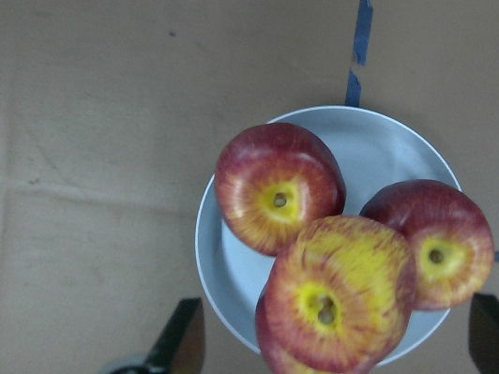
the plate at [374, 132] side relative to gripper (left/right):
right
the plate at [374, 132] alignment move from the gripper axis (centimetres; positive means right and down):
[3.5, -5.6]
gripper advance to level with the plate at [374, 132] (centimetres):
13.5
